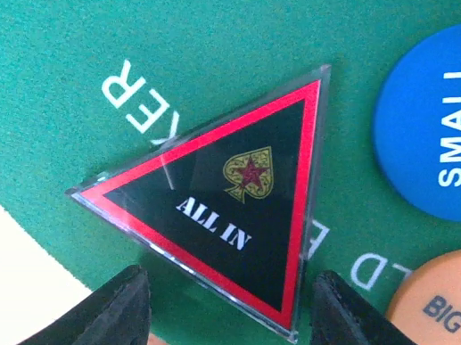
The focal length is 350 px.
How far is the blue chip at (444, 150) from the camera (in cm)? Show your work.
Actual span ≈ 4.6 cm
Edges: (444, 30), (444, 218)
Span in the image = 218 - 30 = 188 px
Distance = focal length * actual span / span in the image = 350 * 4.6 / 188 = 8.6 cm
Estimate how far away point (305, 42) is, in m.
0.086
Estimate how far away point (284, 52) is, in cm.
8.6
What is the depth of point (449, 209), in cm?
8.7
